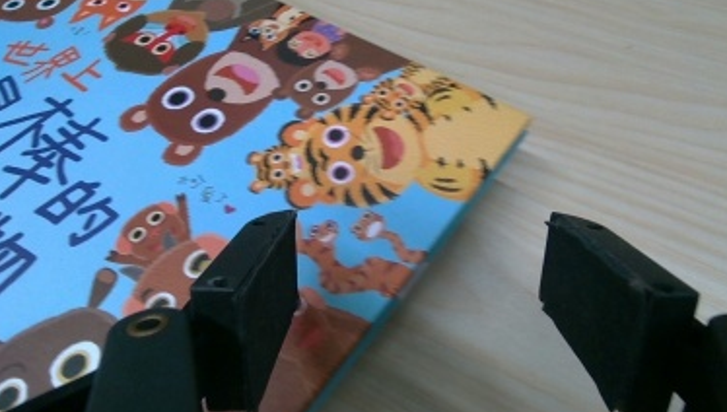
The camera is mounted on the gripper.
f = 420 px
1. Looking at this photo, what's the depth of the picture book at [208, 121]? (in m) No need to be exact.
0.15 metres.
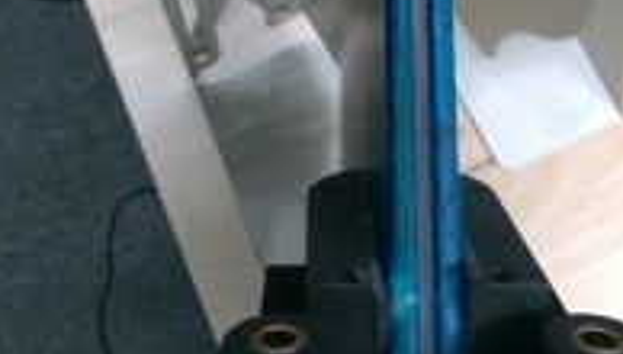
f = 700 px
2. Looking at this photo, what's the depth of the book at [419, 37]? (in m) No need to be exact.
0.08 metres.
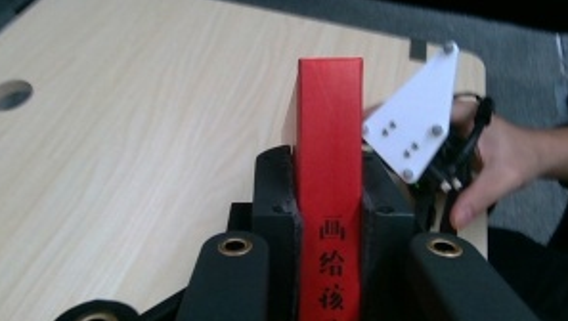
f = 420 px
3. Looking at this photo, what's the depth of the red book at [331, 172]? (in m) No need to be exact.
0.08 metres.
